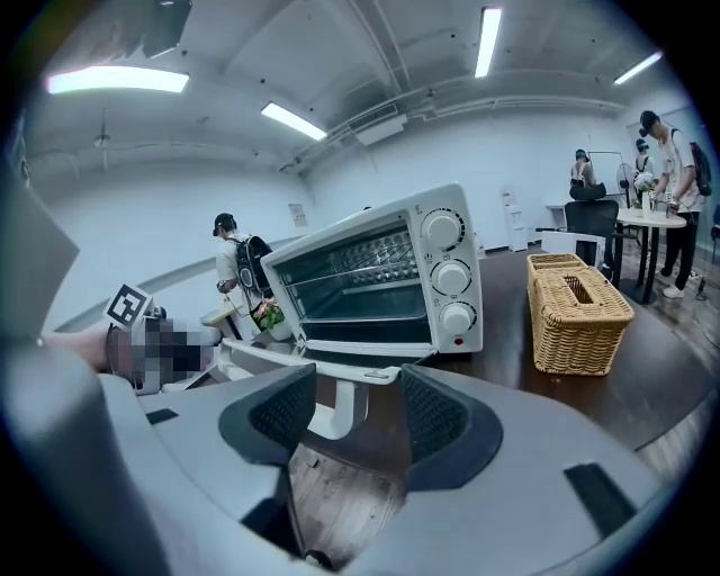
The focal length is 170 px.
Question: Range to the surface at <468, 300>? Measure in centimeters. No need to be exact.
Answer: 21 cm

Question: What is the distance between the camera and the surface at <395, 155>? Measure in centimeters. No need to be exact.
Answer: 296 cm

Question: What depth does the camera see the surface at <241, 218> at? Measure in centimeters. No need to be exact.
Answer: 243 cm

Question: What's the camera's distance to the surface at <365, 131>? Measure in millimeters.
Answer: 2432 mm

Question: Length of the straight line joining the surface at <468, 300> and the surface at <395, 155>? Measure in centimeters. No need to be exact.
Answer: 386 cm

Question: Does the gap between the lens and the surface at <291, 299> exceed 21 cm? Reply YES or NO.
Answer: YES

